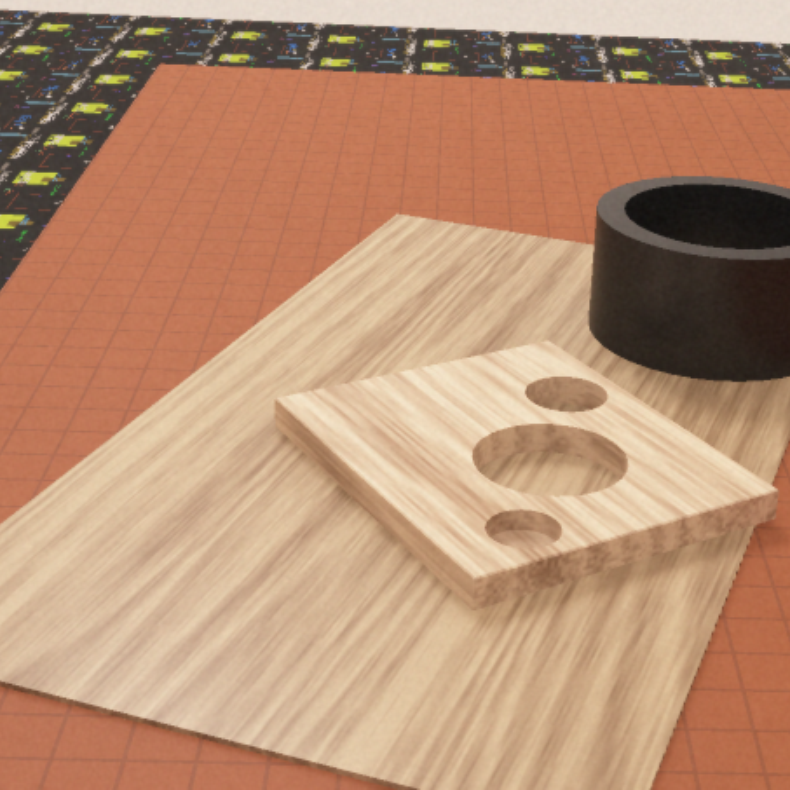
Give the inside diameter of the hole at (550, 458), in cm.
5.0
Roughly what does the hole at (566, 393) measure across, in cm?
2.9
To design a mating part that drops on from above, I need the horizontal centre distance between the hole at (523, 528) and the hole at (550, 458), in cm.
4.6
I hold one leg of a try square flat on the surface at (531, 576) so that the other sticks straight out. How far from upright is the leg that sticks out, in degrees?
90
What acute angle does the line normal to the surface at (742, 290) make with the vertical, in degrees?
90
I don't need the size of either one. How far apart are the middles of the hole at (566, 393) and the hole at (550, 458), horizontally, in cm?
4.9
